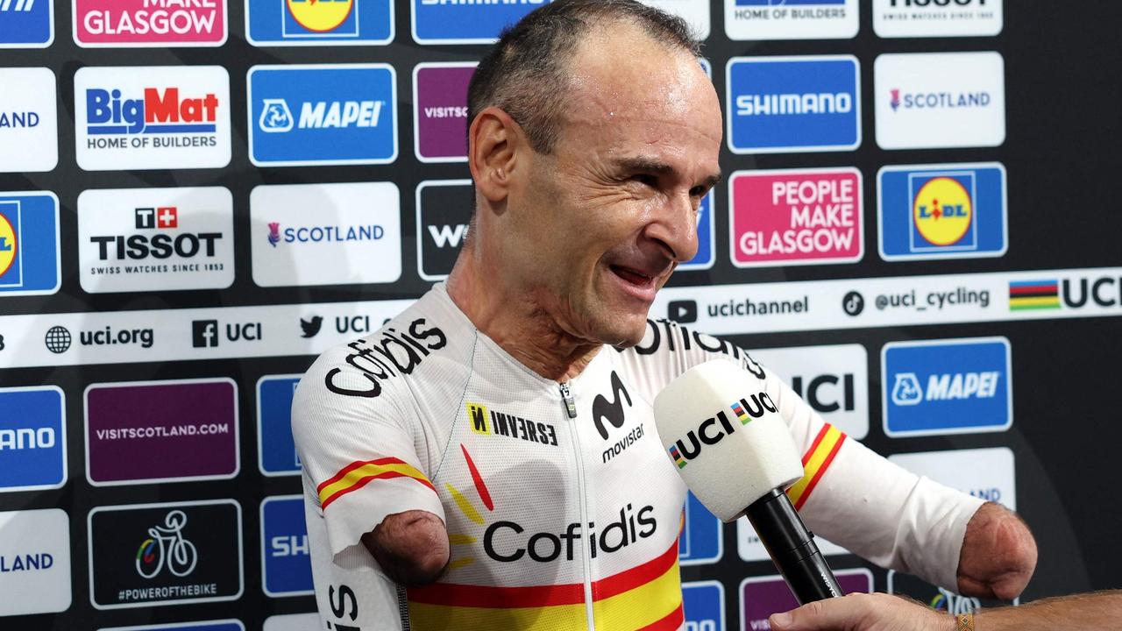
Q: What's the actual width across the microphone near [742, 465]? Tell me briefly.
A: 6.8 centimeters, roughly.
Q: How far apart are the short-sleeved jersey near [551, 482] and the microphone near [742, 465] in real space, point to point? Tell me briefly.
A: About 17.8 centimeters, straight-line.
